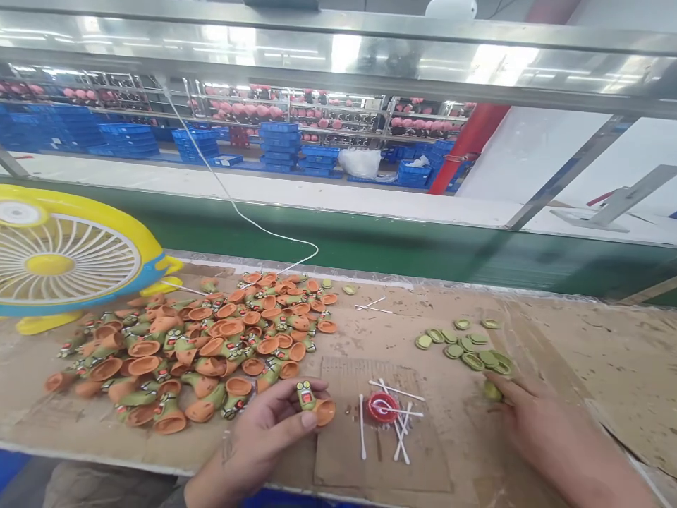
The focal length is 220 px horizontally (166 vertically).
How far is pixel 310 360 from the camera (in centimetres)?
35.1

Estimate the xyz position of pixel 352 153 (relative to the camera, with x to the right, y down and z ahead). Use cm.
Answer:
(19.8, -203.8, 344.5)

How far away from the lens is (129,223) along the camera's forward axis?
1.058ft

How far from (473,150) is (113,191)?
2106 millimetres

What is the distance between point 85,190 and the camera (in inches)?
29.61

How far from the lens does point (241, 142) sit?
4727mm

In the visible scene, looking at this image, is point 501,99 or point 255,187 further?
point 255,187

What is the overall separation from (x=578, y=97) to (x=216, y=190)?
1.106 meters

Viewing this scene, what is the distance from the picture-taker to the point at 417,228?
82.2cm

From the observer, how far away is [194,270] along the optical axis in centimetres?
49.3

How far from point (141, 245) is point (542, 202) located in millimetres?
1129

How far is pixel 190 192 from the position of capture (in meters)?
0.861

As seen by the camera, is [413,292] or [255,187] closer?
[413,292]

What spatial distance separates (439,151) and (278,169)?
92.22 inches

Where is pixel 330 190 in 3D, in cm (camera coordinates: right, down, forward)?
(-4.4, -39.6, 104.9)

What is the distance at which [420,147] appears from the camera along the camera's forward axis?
222.34 inches

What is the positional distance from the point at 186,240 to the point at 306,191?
61.2cm

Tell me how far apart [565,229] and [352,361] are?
1182 millimetres

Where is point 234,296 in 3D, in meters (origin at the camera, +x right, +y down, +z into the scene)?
(-0.196, 0.105, 0.398)

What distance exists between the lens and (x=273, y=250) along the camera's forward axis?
0.600 m
